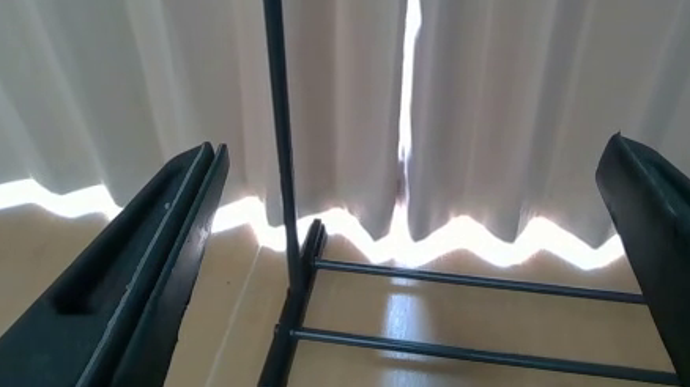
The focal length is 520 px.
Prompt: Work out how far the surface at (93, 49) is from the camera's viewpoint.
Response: 89.3 centimetres

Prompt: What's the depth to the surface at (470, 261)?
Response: 98.4 centimetres

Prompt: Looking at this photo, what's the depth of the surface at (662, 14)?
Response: 67.5 centimetres

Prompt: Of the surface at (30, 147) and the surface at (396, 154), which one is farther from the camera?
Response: the surface at (30, 147)

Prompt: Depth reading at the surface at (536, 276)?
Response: 95.6 centimetres

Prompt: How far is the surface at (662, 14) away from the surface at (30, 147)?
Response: 115.9 centimetres

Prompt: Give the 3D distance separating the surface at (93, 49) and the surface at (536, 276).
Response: 89.6 centimetres

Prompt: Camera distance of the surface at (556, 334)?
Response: 86.4 centimetres

